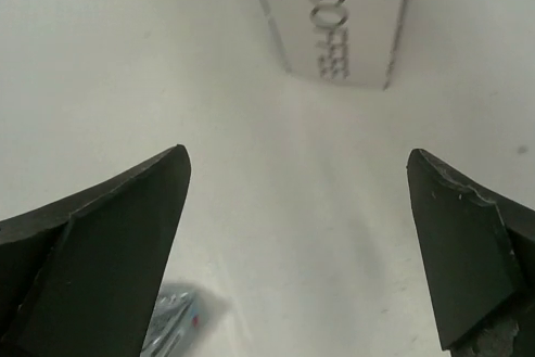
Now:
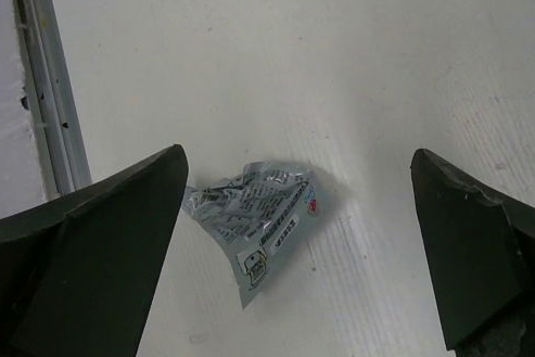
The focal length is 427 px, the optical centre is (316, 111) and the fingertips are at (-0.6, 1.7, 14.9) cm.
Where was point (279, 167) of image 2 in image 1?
[169, 289]
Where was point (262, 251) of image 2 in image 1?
out of view
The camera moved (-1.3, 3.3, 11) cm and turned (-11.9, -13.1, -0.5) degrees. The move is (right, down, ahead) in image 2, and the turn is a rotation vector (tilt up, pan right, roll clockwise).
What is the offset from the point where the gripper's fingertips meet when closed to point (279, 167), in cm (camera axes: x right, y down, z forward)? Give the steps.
Match in image 1: (169, 289)
Lens distortion: small, but there's too little parallax to triangulate reliably
Estimated depth: about 27.2 cm
Right of the camera = (x - centre x) * depth / focal length = (279 - 316) * 27.2 / 427 = -2.4 cm
Down from the camera = (y - centre y) * depth / focal length = (167 - 111) * 27.2 / 427 = 3.6 cm
Offset = (right, down, depth) - fingertips = (-2.4, 3.6, 27.2) - (-0.6, 1.7, 14.9) = (-1.8, 1.9, 12.3) cm
Between the fingers? no
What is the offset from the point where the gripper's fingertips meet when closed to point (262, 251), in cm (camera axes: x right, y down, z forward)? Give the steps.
Match in image 1: out of view, so can't triangulate
Estimated depth: about 27.3 cm
Right of the camera = (x - centre x) * depth / focal length = (262 - 316) * 27.3 / 427 = -3.5 cm
Down from the camera = (y - centre y) * depth / focal length = (251 - 111) * 27.3 / 427 = 9.0 cm
Offset = (right, down, depth) - fingertips = (-3.5, 9.0, 27.3) - (-0.6, 1.7, 14.9) = (-2.9, 7.3, 12.4) cm
Between the fingers? no
